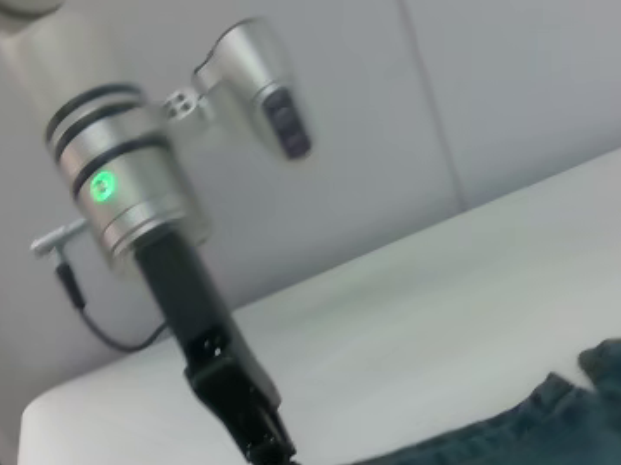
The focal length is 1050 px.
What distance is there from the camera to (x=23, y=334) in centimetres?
85.1

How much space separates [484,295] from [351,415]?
148 millimetres

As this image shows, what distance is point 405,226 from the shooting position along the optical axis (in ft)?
2.953

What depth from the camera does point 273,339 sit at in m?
0.776

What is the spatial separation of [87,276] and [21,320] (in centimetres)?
6.3

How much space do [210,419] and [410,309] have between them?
0.160 m

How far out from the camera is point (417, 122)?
875mm

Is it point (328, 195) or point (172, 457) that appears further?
point (328, 195)

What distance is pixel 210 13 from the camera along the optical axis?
31.92 inches

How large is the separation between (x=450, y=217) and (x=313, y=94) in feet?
0.542

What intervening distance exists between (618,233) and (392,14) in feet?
0.835

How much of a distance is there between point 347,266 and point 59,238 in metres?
0.233

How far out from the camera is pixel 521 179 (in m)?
0.911

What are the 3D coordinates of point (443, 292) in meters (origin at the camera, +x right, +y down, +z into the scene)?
(0.095, 0.043, 0.745)

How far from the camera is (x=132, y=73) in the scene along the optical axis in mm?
811

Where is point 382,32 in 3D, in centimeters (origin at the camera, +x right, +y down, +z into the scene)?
(5.7, -15.9, 84.5)

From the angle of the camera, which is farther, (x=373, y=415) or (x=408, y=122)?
(x=408, y=122)

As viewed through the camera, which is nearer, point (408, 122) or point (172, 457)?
point (172, 457)

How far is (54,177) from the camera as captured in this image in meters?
0.818

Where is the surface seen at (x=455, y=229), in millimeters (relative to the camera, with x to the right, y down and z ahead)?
(119, -2, 861)

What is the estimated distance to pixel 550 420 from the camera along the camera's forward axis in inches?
20.94
